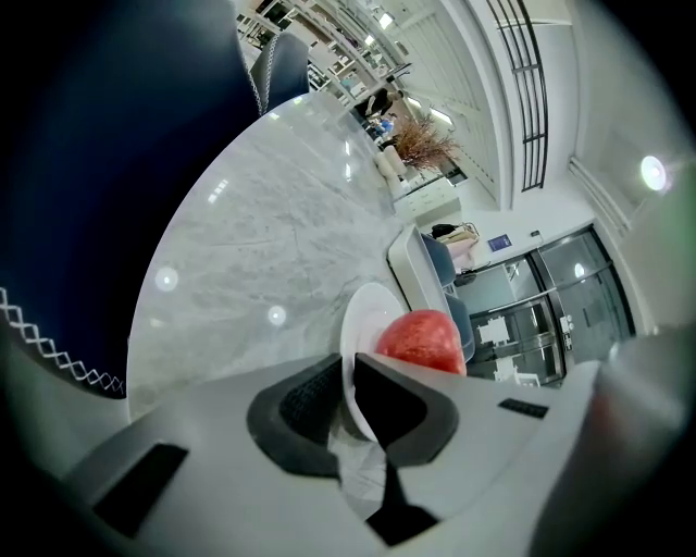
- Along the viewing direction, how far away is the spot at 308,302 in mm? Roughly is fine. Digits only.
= 107
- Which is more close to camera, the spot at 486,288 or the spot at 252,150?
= spot at 252,150
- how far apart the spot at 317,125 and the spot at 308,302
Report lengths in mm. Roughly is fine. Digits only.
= 315
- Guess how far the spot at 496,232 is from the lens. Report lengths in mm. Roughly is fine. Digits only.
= 2657
